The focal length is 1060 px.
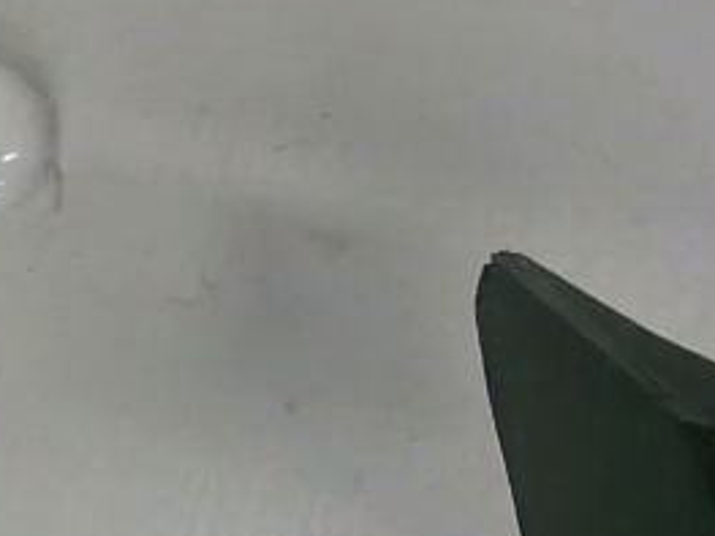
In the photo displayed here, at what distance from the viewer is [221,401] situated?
1.066 feet

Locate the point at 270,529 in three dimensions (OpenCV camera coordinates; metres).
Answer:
(-0.027, 0.078, 0.327)

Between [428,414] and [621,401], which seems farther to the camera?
[428,414]

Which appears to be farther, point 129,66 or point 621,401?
point 129,66

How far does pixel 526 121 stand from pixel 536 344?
0.200 m

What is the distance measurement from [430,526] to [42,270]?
140mm

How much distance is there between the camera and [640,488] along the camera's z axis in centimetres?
10.1

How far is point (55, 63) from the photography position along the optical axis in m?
0.319

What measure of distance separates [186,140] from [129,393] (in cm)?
7.9

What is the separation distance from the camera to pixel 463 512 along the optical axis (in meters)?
0.327

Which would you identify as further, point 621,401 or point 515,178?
point 515,178

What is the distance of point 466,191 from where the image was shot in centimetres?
32.1

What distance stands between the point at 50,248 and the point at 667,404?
0.257 meters

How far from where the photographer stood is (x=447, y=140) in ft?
1.051

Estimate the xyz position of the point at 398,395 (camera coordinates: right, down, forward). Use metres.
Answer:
(0.011, 0.037, 0.325)

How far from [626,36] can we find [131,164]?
153mm

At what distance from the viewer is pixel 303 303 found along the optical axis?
0.323 m

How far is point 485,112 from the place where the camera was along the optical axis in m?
0.320

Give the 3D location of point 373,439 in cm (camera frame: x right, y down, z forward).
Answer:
(0.4, 5.0, 32.6)

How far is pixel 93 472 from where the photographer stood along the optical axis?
326 mm

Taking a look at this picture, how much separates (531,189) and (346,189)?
55 millimetres
